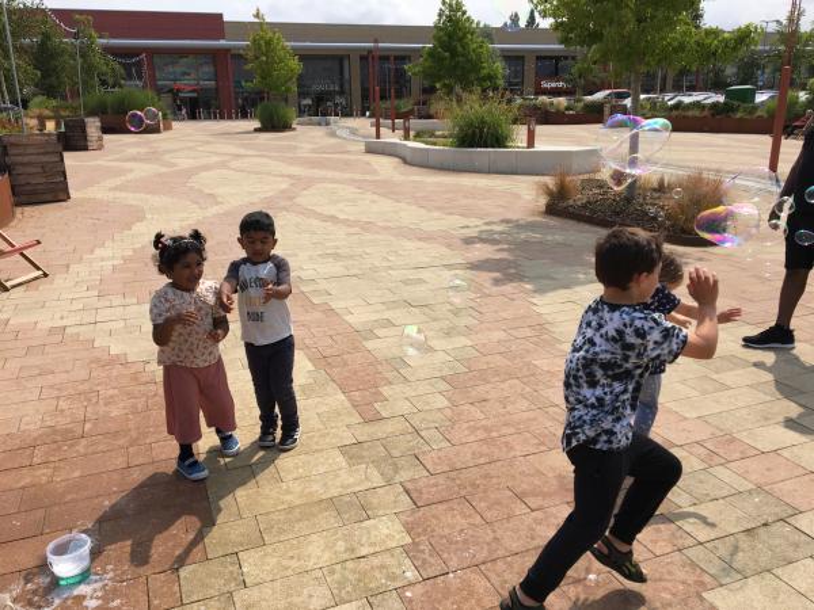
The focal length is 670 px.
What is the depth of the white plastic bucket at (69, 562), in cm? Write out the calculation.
Edges: (71, 532), (70, 585)
True size ≈ 23.1 cm
Size in the image = √((71 - 70)² + (585 - 532)²) = 53 px
Depth = focal length × true size / size in the image = 670 × 23.1 / 53 = 292.0 cm
